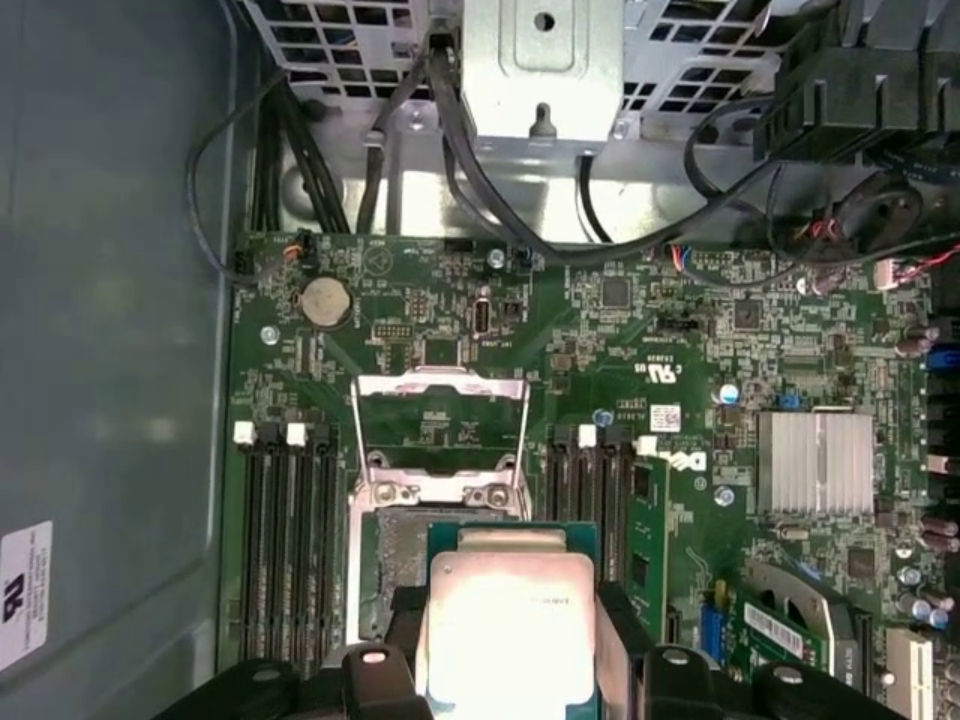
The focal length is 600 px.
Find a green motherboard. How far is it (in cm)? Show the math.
Pixel: (668, 383)
Opposite edges: (226, 451), (923, 470)
Apparent size = sqrt((923 - 226)^2 + (470 - 451)^2) = 697 px
Physical size: about 29.9 cm
Distance = focal length * physical size / apparent size = 600 * 29.9 / 697 = 25.7 cm
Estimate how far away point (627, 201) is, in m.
0.272
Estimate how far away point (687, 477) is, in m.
0.254
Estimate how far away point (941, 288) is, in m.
0.256
